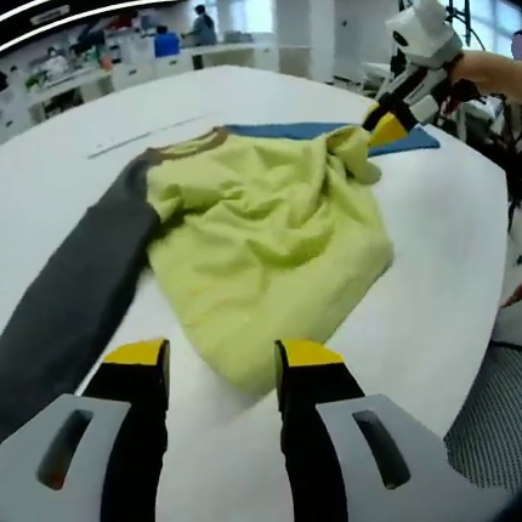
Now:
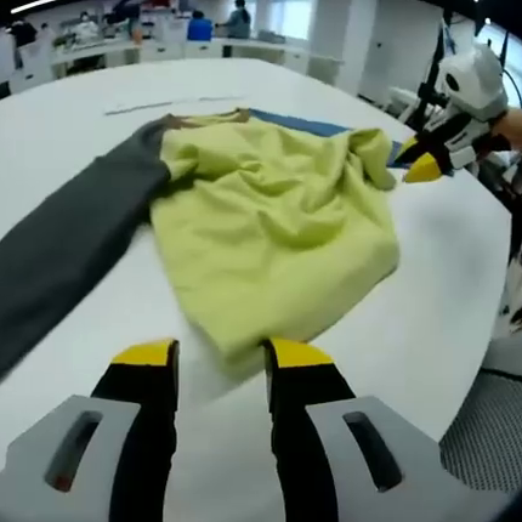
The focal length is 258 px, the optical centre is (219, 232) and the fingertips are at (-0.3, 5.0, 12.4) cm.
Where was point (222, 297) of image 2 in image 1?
[226, 328]
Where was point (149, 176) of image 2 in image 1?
[141, 221]
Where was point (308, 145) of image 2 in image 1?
[288, 154]
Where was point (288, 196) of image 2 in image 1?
[274, 216]
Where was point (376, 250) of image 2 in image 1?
[367, 251]
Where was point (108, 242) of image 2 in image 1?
[116, 291]
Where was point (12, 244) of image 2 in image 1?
[30, 305]
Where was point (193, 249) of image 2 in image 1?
[193, 287]
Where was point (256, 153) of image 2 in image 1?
[237, 178]
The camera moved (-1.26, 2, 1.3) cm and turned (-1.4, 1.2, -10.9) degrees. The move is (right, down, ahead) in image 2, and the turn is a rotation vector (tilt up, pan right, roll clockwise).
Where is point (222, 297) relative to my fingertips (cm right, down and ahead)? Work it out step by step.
In image 1: (226, 328)
Lens distortion: too large to triangulate
Depth by eye ≈ 15.7 cm
Right of the camera = (x - centre x) × depth / focal length = (222 - 219) × 15.7 / 258 = 0.2 cm
Down from the camera = (y - centre y) × depth / focal length = (297 - 232) × 15.7 / 258 = 4.0 cm
From the fingertips = (right, down, depth) - fingertips = (0.2, 4.0, 15.7) - (-0.3, 5.0, 12.4) = (0.5, -1.0, 3.3) cm
Between the fingers? no
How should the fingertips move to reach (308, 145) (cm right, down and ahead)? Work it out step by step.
In image 1: (288, 154)
Lens distortion: too large to triangulate
Depth by eye ≈ 27.0 cm
Right of the camera ≈ 10.1 cm
Down from the camera ≈ -10.0 cm
From the fingertips = (right, down, depth) - fingertips = (10.1, -10.0, 27.0) - (-0.3, 5.0, 12.4) = (10.4, -15.0, 14.6) cm
Between the fingers? no
